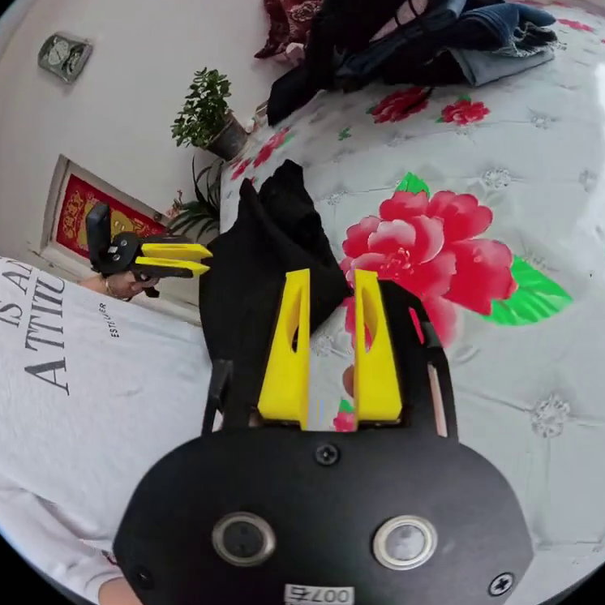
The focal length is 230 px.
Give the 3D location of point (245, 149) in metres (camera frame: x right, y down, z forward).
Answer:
(-0.324, -0.807, 1.025)

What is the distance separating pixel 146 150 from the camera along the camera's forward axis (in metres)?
1.151

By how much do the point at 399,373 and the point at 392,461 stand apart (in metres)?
0.030

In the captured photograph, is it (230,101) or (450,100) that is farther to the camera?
(230,101)

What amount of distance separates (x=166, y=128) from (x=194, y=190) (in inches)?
19.56

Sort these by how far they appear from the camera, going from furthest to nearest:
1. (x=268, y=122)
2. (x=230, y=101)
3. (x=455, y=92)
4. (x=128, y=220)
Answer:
(x=128, y=220), (x=230, y=101), (x=268, y=122), (x=455, y=92)

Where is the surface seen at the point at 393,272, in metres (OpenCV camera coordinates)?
(0.104, -0.033, 0.245)

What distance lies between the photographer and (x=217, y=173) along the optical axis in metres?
1.378

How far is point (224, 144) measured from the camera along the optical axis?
96.7 cm

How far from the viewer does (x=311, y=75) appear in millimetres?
570

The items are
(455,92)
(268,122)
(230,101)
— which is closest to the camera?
(455,92)

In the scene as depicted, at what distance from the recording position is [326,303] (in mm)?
270

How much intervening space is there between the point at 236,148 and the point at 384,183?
107.3cm

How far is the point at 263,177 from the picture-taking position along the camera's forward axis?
0.663m

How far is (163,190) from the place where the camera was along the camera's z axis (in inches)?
55.41

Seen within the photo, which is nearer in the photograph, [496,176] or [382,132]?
[496,176]

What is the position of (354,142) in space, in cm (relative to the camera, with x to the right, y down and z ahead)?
(10.7, -33.8, 39.7)

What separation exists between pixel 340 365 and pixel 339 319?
0.057 meters

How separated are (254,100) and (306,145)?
1178 mm

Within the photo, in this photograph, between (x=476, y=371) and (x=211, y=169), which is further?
(x=211, y=169)

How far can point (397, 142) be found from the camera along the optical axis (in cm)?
30.9

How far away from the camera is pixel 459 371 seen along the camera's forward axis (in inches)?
6.48

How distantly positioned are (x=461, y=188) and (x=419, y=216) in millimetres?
65
